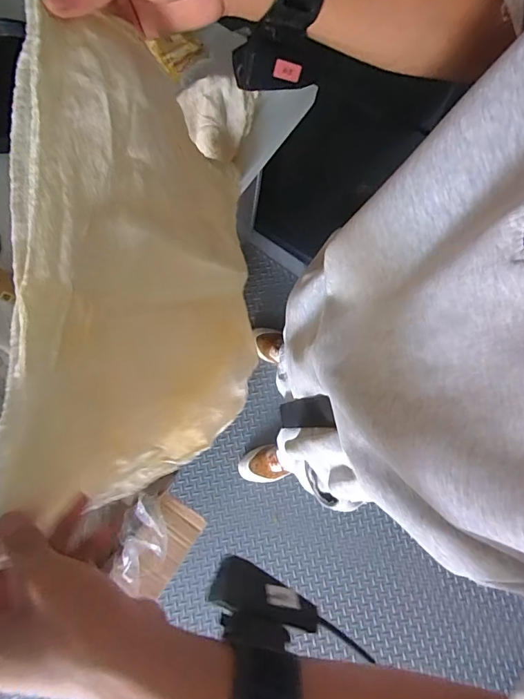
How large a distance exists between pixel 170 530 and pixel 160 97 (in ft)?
3.143

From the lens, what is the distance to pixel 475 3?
317 mm

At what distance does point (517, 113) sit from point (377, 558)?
504 mm

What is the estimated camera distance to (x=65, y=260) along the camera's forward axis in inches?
10.89

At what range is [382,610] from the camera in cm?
54.8

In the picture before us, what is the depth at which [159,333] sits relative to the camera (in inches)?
16.28

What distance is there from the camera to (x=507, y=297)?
22.5 cm

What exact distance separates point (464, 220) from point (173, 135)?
23.9 cm

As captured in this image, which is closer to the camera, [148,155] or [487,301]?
[487,301]

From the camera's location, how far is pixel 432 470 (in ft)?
0.838

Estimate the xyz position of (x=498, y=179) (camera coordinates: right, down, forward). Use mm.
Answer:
(135, -97, 246)

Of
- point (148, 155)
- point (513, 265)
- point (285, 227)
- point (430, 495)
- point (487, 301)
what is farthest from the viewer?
point (285, 227)

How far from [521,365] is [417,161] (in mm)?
152

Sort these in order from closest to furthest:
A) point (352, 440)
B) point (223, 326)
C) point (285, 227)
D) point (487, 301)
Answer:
point (487, 301)
point (352, 440)
point (223, 326)
point (285, 227)

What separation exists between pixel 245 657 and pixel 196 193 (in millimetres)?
371

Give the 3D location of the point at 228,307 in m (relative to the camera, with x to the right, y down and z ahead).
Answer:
(-0.039, -0.051, 0.502)

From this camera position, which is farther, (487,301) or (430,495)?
(430,495)

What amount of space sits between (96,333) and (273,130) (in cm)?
55.7

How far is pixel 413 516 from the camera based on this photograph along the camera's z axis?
0.349 metres

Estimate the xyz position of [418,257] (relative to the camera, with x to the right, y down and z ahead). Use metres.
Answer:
(0.112, -0.067, 0.309)

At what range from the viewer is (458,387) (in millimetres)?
258

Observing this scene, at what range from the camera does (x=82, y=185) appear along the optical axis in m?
0.272

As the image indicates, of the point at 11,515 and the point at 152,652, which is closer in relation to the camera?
the point at 152,652
